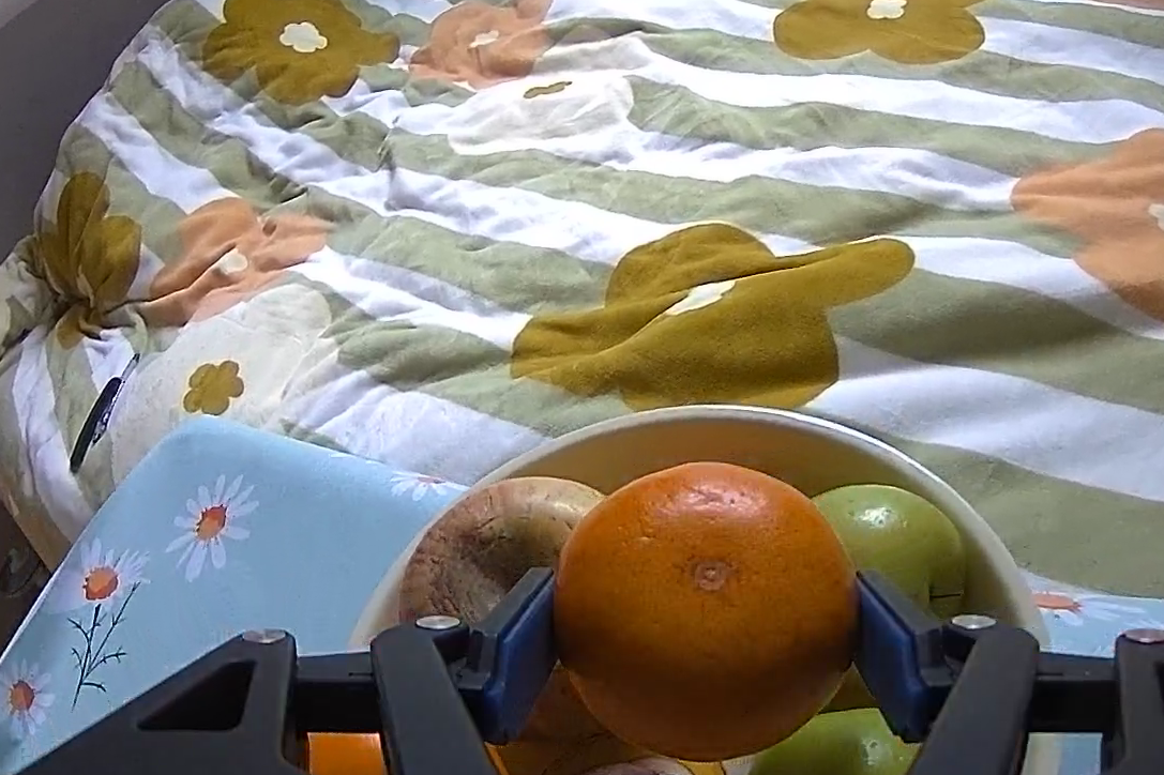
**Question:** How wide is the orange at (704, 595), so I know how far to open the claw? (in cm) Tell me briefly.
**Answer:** For the orange at (704, 595), the width is 4.8 cm.

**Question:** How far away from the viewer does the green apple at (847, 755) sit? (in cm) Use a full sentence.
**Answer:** The range from the camera to the green apple at (847, 755) is 15.7 cm.

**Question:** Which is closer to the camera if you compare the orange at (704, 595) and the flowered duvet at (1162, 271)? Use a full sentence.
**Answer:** Comparing the orange at (704, 595) and the flowered duvet at (1162, 271), the smaller distance from the camera belongs to the orange.

